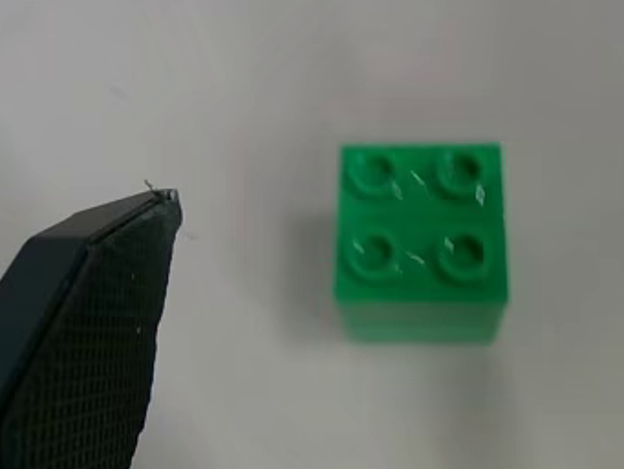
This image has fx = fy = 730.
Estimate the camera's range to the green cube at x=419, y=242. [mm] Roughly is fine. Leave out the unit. 132
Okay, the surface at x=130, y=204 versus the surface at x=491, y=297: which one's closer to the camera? surface at x=130, y=204
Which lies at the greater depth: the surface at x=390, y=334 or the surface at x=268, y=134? surface at x=268, y=134
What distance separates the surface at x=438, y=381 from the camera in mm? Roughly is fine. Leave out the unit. 153
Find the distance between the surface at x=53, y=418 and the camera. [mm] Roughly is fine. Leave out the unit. 67
